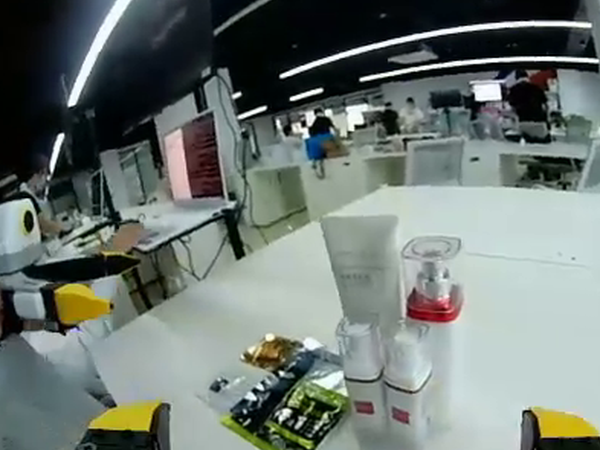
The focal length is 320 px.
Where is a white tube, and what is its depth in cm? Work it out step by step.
Position in the image: (362, 270)
Endpoints: (333, 275), (399, 275)
Size in the image = 399 - 333 = 66 px
Actual size ≈ 5.1 cm
Depth = focal length × actual size / size in the image = 320 × 5.1 / 66 = 24.7 cm
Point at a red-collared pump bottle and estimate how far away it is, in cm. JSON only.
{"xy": [434, 316], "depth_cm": 20.8}
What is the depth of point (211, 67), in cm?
52.7
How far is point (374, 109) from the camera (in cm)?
518.2
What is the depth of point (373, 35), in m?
4.071
